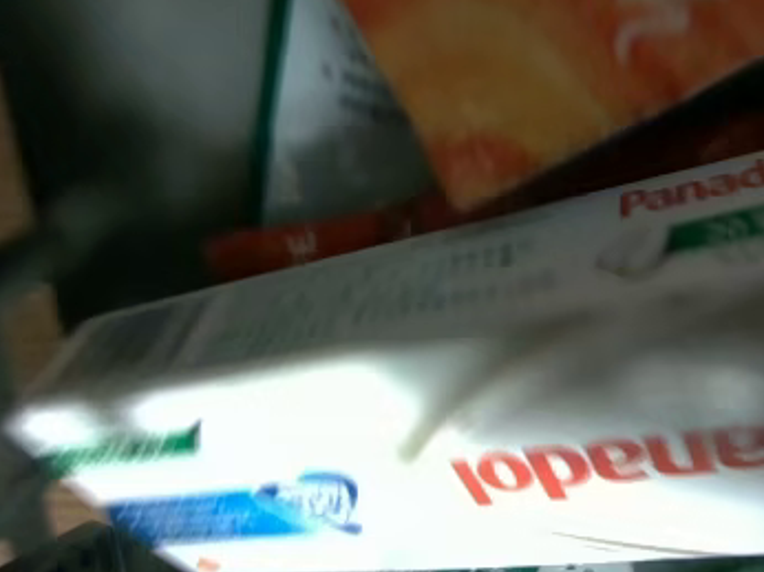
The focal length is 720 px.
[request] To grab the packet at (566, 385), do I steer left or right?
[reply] Hmm, right.
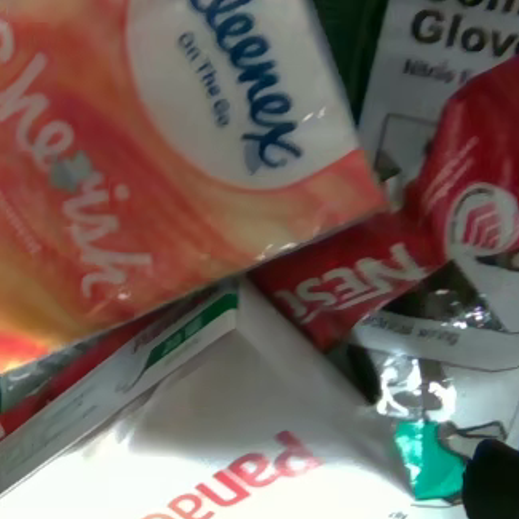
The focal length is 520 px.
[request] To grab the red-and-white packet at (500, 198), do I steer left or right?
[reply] Hmm, right.
